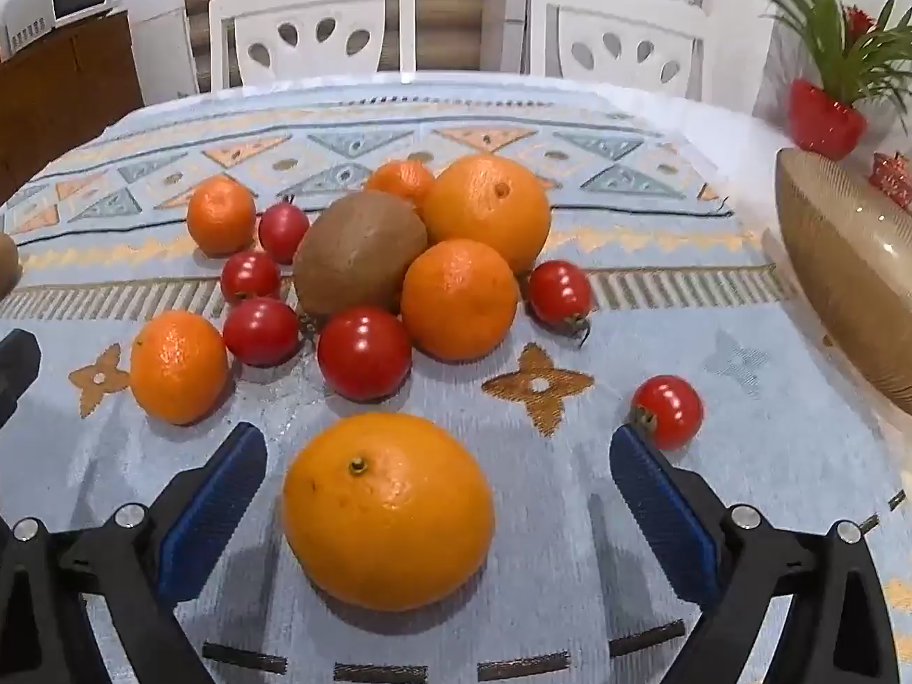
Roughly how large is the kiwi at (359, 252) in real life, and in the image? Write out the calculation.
True size ~ 5.8 cm
Edge pixels: (324, 319), (391, 193)
Size in the image = sqrt((391 - 324)**2 + (319 - 193)**2) = 143 px
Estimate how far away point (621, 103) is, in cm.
47.5
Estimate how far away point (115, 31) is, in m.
1.07
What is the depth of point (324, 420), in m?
0.15
